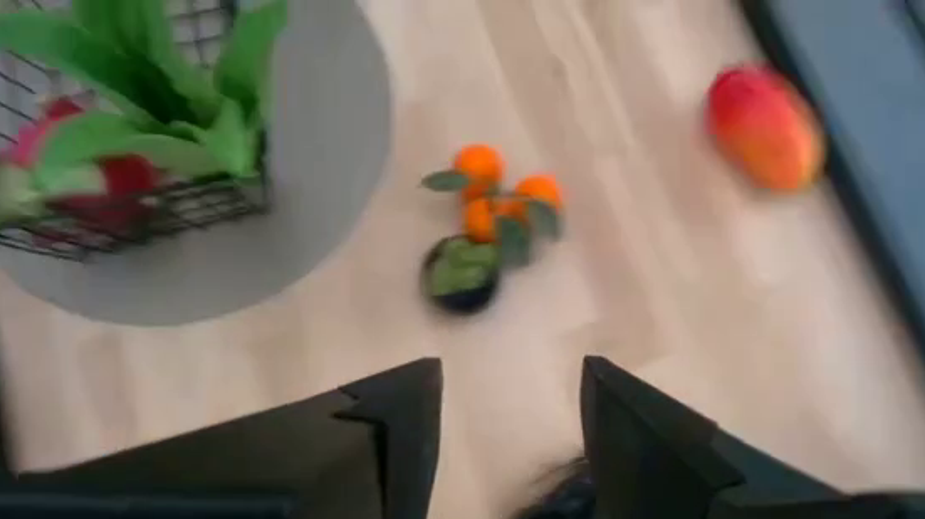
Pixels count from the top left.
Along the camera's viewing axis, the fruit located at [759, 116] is 43.9 cm out.
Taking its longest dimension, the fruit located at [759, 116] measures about 11.5 cm.
